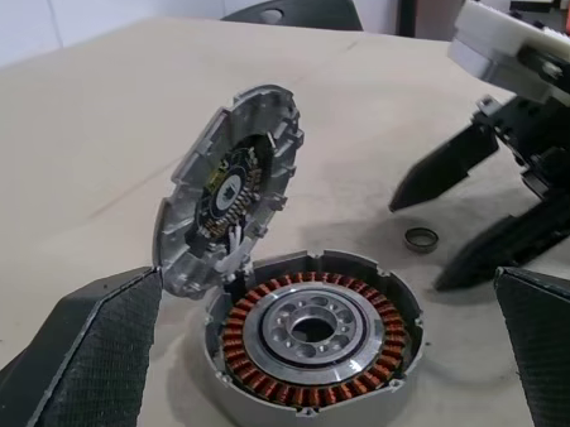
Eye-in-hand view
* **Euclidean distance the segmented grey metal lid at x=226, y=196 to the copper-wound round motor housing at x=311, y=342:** 0.065 meters
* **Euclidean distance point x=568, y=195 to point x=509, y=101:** 0.056 meters
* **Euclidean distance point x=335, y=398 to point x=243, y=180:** 0.089 meters
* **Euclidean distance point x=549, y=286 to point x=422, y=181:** 0.214 meters
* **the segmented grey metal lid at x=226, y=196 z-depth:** 0.189 meters
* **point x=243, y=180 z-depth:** 0.195 meters
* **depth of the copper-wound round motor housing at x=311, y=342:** 0.191 meters
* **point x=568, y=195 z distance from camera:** 0.227 meters
